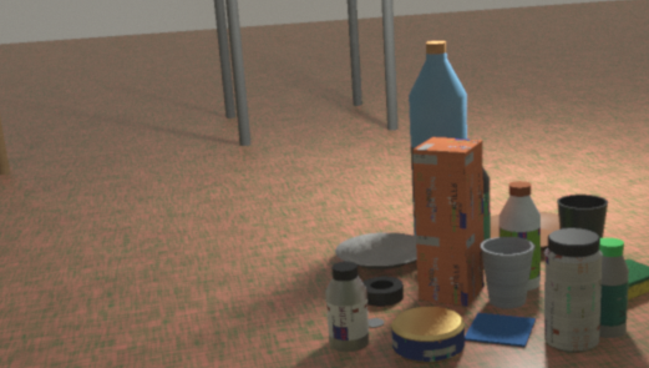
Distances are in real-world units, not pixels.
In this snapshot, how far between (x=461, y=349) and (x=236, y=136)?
52.00 inches

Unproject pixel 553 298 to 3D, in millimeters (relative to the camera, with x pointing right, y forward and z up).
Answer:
(257, 905, -129)

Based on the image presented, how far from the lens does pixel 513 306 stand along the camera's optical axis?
1.038m

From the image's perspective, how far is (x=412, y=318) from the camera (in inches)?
37.52

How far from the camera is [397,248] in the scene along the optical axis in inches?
49.84

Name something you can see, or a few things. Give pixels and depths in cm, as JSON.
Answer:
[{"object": "box", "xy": [449, 220], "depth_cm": 103.3}, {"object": "plate", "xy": [379, 250], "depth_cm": 126.7}, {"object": "bottle", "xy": [613, 288], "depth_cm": 92.4}]

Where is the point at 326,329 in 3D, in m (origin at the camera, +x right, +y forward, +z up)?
(0.003, 1.021, -0.181)

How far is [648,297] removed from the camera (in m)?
1.039

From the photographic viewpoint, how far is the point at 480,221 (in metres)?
1.072

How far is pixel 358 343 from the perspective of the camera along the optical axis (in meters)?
0.960

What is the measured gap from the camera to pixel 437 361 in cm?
91.3

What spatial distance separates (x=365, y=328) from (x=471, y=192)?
0.725 ft

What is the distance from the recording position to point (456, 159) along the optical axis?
3.299 feet

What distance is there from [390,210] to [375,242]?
193 mm

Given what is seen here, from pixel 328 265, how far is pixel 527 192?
329mm
